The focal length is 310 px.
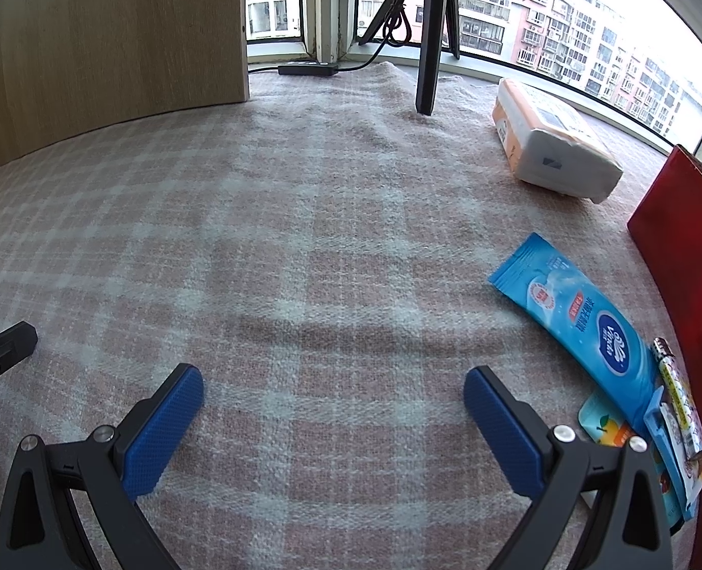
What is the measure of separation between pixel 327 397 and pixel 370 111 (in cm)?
22.8

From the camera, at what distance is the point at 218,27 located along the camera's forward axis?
19.0 cm

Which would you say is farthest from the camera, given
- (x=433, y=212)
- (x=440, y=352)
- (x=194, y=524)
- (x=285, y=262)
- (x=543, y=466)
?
(x=433, y=212)

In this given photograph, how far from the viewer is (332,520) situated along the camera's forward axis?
86 mm

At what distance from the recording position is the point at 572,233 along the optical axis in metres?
0.171

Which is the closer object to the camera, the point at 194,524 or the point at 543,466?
the point at 543,466

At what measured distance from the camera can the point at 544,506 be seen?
1.71 inches

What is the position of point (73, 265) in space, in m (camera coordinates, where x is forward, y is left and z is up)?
(0.136, 0.169, 0.010)

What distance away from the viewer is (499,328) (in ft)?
0.426

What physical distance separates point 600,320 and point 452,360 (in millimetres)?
94

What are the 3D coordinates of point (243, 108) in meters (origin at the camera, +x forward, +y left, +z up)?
(0.240, 0.096, 0.160)

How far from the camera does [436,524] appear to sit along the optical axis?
3.35 inches

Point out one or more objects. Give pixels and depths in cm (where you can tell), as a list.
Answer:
- tripod (429,29): 19.9 cm
- red container (689,304)
- small orange-and-teal sachet (604,426)
- lighter (681,396)
- tissue pack (556,136): 15.3 cm
- blue box (663,441)

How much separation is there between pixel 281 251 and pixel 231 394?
71 millimetres

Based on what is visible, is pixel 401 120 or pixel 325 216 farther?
pixel 401 120

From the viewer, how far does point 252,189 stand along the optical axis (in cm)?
17.4

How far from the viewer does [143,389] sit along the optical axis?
105 millimetres

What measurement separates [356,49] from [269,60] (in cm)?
11.2
